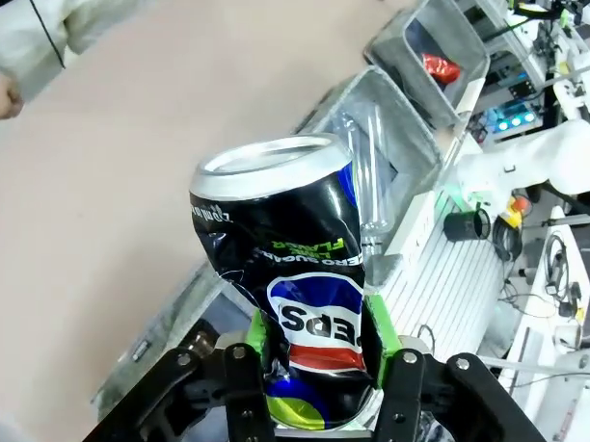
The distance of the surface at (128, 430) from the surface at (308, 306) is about 2.8 inches.
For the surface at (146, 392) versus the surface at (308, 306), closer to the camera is the surface at (146, 392).
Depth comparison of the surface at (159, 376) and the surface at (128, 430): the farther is the surface at (159, 376).
